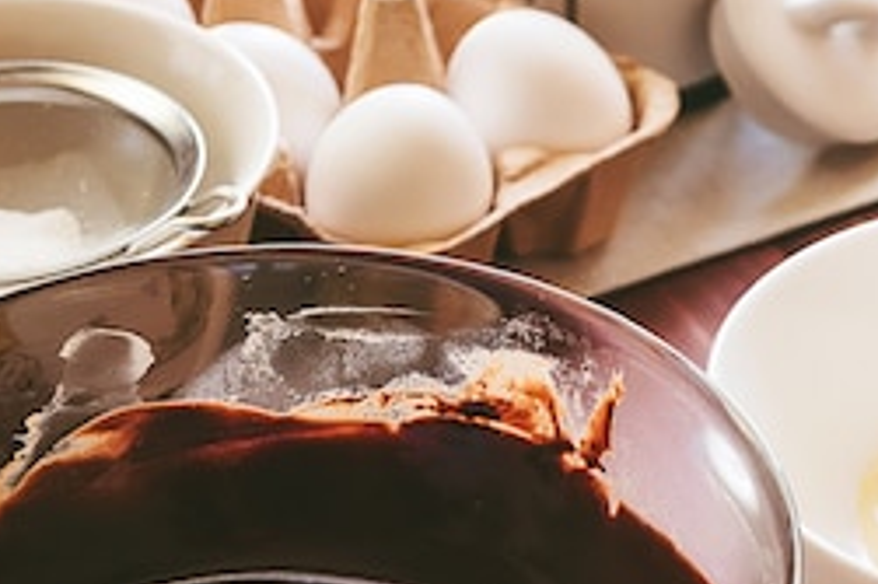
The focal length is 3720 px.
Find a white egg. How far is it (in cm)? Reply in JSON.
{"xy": [397, 169], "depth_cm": 93.5}
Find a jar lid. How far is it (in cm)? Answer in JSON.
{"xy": [813, 36], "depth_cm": 100.7}
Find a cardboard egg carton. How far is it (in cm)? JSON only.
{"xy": [379, 43], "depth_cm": 98.0}
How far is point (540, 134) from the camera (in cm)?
96.6
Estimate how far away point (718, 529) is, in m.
0.793
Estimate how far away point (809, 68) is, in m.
1.004
